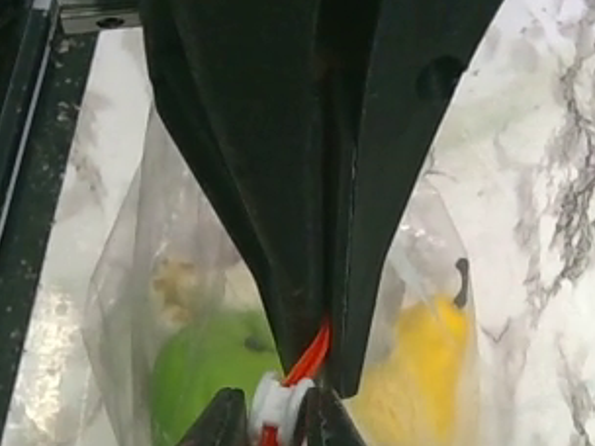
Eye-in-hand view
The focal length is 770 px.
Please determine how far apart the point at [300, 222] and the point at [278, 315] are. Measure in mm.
26 millimeters
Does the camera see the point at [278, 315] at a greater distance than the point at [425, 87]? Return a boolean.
True
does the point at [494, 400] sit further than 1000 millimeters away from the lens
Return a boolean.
False
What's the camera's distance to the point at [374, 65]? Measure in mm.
118 millimeters
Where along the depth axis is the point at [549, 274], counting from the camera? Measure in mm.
443 millimeters
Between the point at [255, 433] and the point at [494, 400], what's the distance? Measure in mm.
295 millimeters
